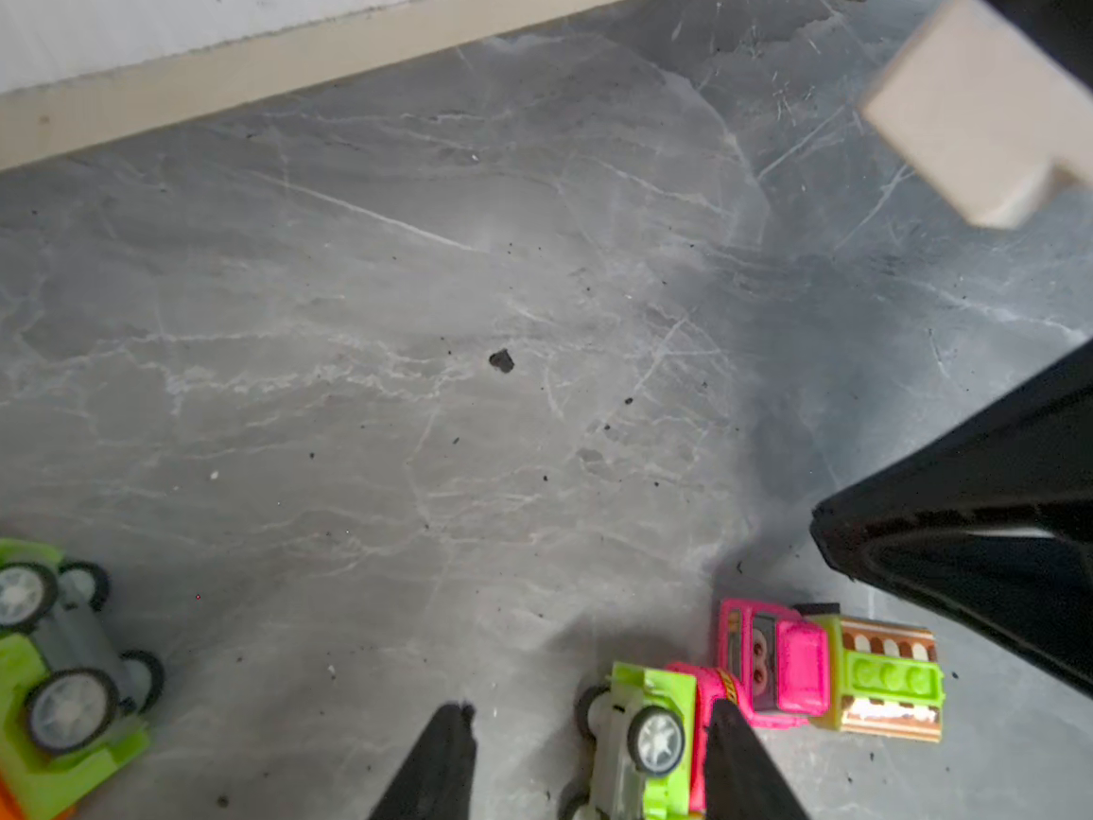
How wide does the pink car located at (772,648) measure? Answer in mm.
Close to 28 millimeters.
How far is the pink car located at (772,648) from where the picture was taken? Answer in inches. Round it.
Estimated at 6 inches.
